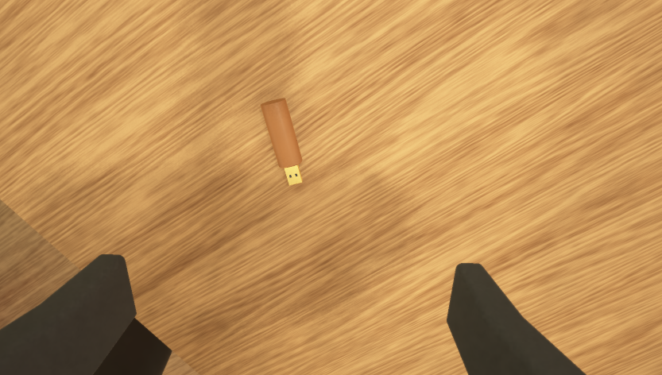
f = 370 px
Question: Out of the point at x=296, y=79 and the point at x=411, y=372, which is closer in?
Answer: the point at x=296, y=79

Question: Which one is farther, camera-wise: the plug located at x=283, y=138 or the point at x=526, y=217?
Answer: the point at x=526, y=217

Question: Is the point at x=245, y=153 farther from the camera than the point at x=355, y=0, or is it the other way around?
Answer: the point at x=245, y=153

Question: Between the point at x=296, y=79 and the point at x=355, y=0, what's the distance? Roughly is fine.
Answer: 2 inches

Question: the depth at the point at x=141, y=201? Roughly is fine.
Answer: 9 inches

Question: dist the point at x=526, y=217 to the plug located at x=283, y=138? Roughly is fine.
Answer: 7 inches

Question: depth from camera for the point at x=219, y=190
Roughly is fine.
Answer: 9 inches

